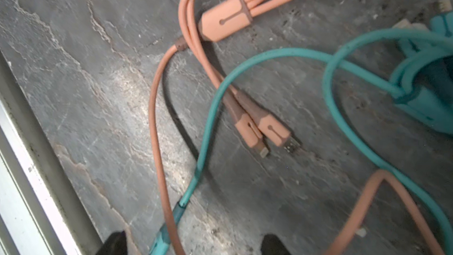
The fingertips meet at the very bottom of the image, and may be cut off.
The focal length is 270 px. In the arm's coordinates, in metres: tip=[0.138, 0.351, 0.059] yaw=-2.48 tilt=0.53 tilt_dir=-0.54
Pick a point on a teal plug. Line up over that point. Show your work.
Teal plug: at (159, 251)
Spot straight below the gripper: (217, 198)
Error right in the image ≈ -0.029 m
Error up in the image ≈ -0.026 m
Image right, in the arm's axes = (cos(yaw), sin(yaw)) = (cos(-2.48), sin(-2.48)) = (-0.789, -0.614)
Image up, in the arm's axes = (-sin(yaw), cos(yaw)) = (0.614, -0.789)
Move = error right × image right + error up × image up = -0.029 × (-0.789, -0.614) + (-0.026) × (0.614, -0.789) = (0.007, 0.038) m
Goal = tip + move = (0.138, 0.351) + (0.007, 0.038) = (0.145, 0.389) m
Distance to move = √(0.007² + 0.038²) = 0.039 m
Lined up to begin with (within 0.02 m)? 0.039 ≥ 0.02, so no
